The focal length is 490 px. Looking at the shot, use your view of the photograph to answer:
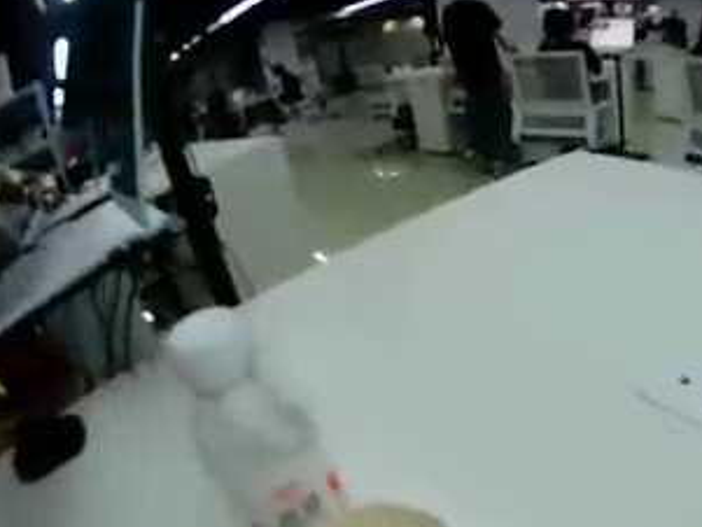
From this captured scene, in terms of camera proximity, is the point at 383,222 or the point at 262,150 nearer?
the point at 262,150

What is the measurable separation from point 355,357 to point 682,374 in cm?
29.2

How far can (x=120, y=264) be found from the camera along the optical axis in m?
0.490

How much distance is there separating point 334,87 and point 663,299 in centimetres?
563.2

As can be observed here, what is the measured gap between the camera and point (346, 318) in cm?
52.4

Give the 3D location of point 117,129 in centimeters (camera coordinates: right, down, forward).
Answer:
(-30.5, -18.4, 57.3)

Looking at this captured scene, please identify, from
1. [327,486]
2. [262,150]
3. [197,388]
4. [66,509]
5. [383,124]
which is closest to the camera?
[197,388]

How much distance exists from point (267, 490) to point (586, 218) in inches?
23.16

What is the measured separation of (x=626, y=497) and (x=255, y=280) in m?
1.930

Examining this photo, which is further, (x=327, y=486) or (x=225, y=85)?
(x=225, y=85)

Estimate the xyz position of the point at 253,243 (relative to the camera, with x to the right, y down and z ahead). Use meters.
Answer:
(-0.410, -0.090, 2.031)

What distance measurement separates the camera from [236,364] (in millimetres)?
183

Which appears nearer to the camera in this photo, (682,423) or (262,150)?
(682,423)

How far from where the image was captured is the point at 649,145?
3.474 m

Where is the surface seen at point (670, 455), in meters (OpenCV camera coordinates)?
(0.211, 0.122, 0.256)

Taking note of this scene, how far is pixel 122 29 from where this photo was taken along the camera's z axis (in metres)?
0.484

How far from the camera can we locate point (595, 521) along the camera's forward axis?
0.233m

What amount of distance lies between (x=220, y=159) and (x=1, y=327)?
1617mm

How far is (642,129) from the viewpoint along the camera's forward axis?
3.974 m

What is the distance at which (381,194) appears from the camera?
3502 mm

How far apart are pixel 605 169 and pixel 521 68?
6.775 ft

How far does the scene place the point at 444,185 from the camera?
3.400 meters

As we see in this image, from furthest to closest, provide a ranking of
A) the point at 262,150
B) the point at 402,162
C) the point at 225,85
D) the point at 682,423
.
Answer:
the point at 225,85, the point at 402,162, the point at 262,150, the point at 682,423
